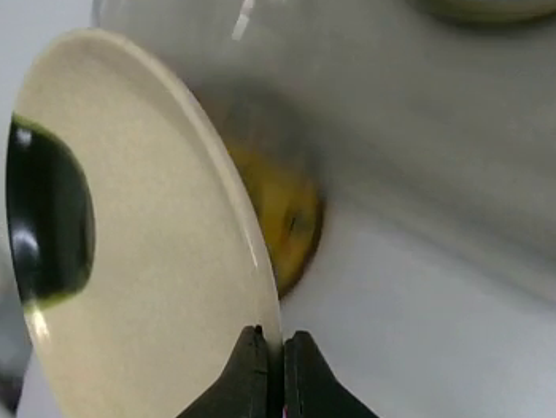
What depth would a depth sensor at the camera report for the spot at pixel [127, 75]? [cm] Tell me briefly.
About 18 centimetres.
What depth would a depth sensor at the camera report for the spot at pixel [281, 232]? [cm] Tell me briefly.
About 38 centimetres.
What depth would a depth sensor at the camera report for the spot at pixel [212, 75]? [cm] Tell me briefly.
About 41 centimetres.
What depth would a depth sensor at the camera report for the spot at pixel [548, 401]? [cm] Tell me briefly.
About 31 centimetres.
